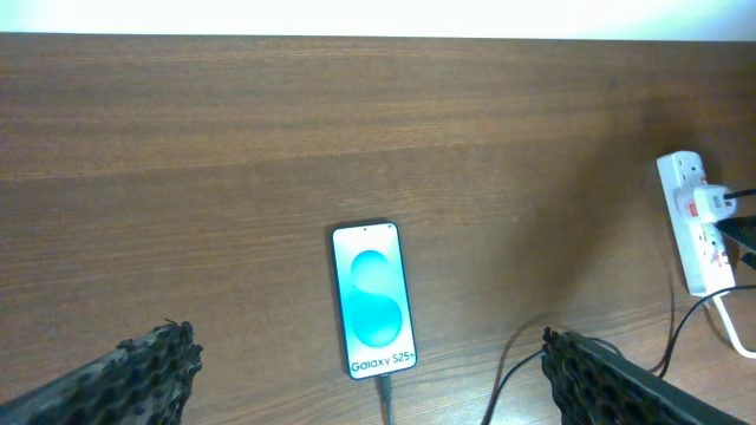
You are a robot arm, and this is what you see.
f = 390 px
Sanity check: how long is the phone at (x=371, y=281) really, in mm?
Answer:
157
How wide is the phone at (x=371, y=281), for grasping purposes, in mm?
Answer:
73
